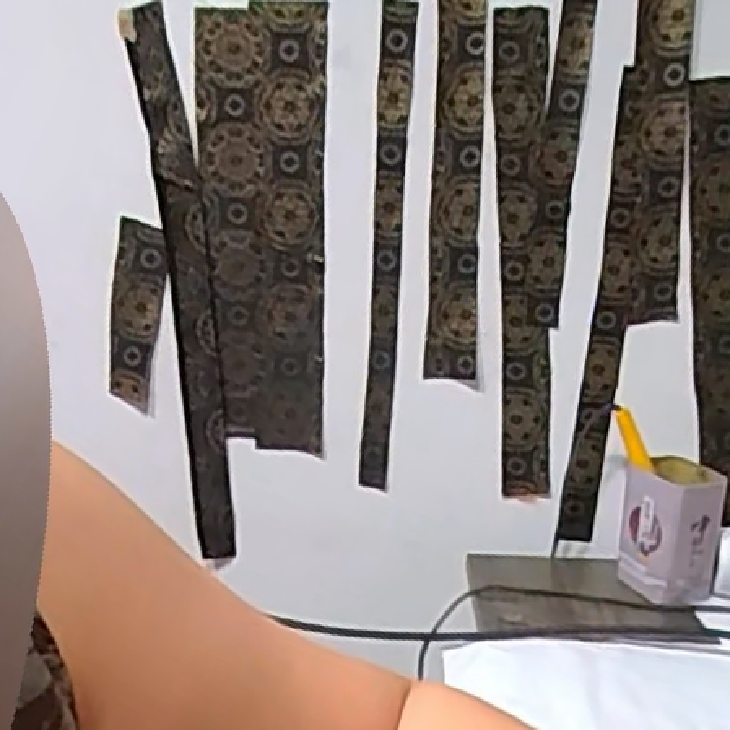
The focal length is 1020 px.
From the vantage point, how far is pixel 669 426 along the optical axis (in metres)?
0.96

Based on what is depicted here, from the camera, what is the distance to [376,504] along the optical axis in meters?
1.00

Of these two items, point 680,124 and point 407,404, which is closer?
point 680,124

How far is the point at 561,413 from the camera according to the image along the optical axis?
97.0 centimetres

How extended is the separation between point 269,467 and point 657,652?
0.40m

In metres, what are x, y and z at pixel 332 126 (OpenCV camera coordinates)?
(-0.029, -0.215, 0.921)

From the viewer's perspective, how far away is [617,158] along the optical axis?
0.91 metres

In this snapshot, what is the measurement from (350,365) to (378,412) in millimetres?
57

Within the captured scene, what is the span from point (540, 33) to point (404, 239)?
0.699ft

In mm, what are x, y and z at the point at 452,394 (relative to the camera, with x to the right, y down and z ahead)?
(85, 28, 978)

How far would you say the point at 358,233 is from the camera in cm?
93.8

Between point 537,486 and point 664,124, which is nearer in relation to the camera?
point 664,124

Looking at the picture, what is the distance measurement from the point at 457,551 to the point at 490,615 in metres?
0.10

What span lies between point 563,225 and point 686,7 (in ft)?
0.67

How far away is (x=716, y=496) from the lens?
0.87 m

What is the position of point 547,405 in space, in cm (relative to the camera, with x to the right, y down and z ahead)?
(17.4, 3.9, 97.0)

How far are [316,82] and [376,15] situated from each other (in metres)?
0.08

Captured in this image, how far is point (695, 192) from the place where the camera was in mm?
916

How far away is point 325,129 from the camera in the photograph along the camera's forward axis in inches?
36.36

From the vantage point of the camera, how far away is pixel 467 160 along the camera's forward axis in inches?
36.19
